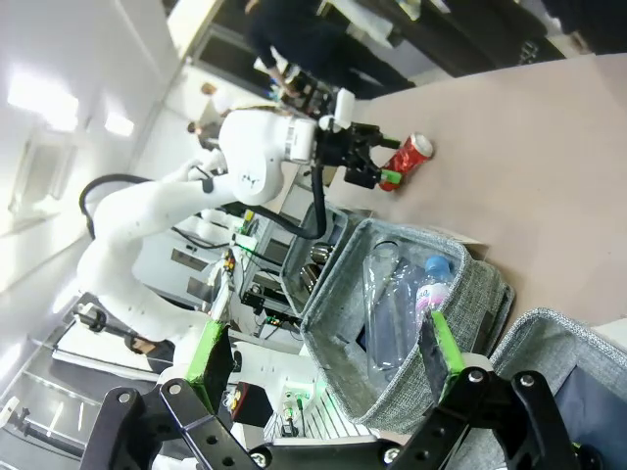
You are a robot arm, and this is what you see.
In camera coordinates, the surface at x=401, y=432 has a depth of 36.0 centimeters.
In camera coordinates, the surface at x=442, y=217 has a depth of 53.3 centimeters.
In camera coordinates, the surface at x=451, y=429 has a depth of 8.1 centimeters.
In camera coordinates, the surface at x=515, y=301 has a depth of 35.0 centimeters.
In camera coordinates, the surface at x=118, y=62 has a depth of 299.5 centimeters.
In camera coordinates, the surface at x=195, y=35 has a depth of 450.9 centimeters.
